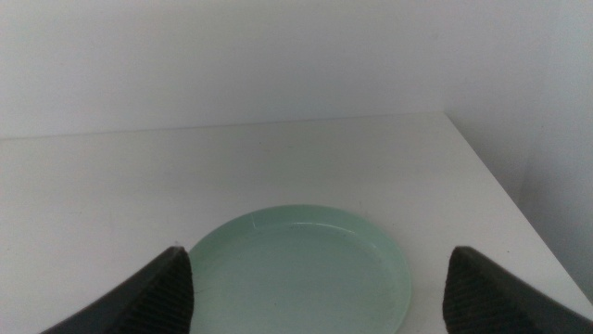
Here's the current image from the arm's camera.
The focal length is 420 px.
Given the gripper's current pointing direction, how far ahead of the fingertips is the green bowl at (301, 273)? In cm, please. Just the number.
20.7

